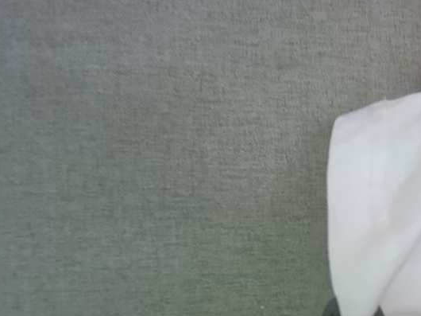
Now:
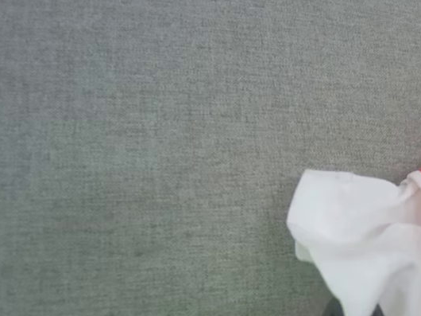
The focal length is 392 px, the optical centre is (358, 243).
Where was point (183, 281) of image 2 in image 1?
[308, 102]
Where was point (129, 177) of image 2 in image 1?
[260, 6]
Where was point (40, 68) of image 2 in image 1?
out of view
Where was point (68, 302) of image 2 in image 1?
[214, 110]
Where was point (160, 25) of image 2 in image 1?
out of view
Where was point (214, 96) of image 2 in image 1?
out of view
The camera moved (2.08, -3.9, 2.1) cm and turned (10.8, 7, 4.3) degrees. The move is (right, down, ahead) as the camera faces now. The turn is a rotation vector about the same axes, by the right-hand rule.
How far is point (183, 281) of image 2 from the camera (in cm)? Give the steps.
Same point in image 1: (308, 102)
Lens distortion: small
Without the rotation = (308, 102) rotated by (-10.8, -7, -4.3) degrees = (254, 184)
Disparity in y = 184 - 281 = -97 px
Pixels from centre = 184 - 243 = -59 px
Depth = (focal length * move down - pixels from centre * move ahead) / disparity = (392 * (-3.9) - (-59) * 2.1) / (-97) = (-1528.8 - (-123.9)) / (-97) = -1404.9 / (-97) = 14.5 cm
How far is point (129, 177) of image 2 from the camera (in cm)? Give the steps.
Same point in image 1: (260, 6)
Lens distortion: small
Without the rotation = (260, 6) rotated by (-10.8, -7, -4.3) degrees = (204, 100)
Disparity in y = 100 - 177 = -77 px
Pixels from centre = 100 - 243 = -143 px
Depth = (focal length * move down - pixels from centre * move ahead) / disparity = (392 * (-3.9) - (-143) * 2.1) / (-77) = (-1528.8 - (-300.3)) / (-77) = -1228.5 / (-77) = 16.0 cm
